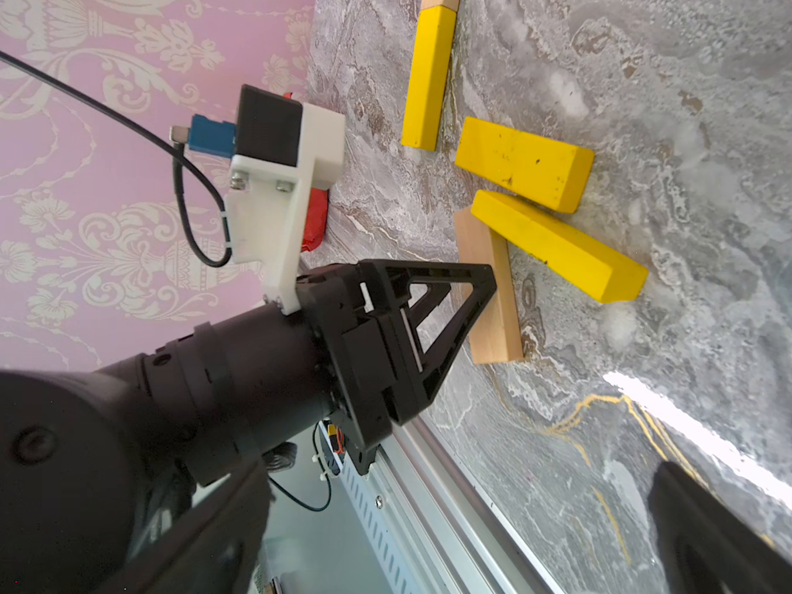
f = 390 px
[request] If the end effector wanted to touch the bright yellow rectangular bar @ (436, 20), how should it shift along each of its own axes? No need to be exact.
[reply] Measured from the fingertips in the gripper's frame, the bright yellow rectangular bar @ (436, 20) lies 14 millimeters to the left, 105 millimeters up and 251 millimeters forward.
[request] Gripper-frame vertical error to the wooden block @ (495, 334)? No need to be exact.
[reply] In the tool frame, the vertical correction needed to align with the wooden block @ (495, 334) is 49 millimeters down.
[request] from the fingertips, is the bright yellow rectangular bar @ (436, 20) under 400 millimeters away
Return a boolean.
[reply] True
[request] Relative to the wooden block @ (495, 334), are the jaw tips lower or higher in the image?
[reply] The jaw tips are lower in the image.
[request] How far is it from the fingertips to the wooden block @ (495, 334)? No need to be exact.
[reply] That's about 135 millimeters.
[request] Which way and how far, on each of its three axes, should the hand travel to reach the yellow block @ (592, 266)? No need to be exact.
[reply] Move 55 millimeters to the right, 15 millimeters up and 80 millimeters forward.
